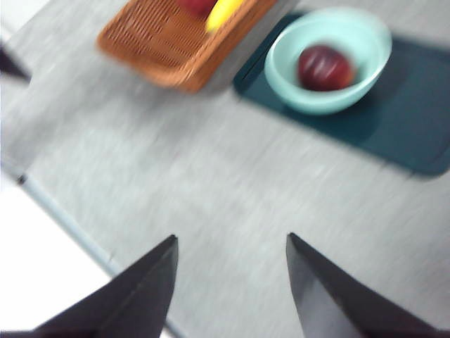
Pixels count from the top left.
A graduated filter darkens the photo progressively toward its top edge. Which of the yellow banana at x=222, y=12 or the plum at x=325, y=70 gets darkened more?
the yellow banana

If the yellow banana at x=222, y=12 had been mistakenly moved to exactly where the plum at x=325, y=70 is, which way would it need to go back in the image, right or left?
left

For the quickest grab of the bowl at x=352, y=31, should the gripper parked at the left or right edge of the picture be used?
right

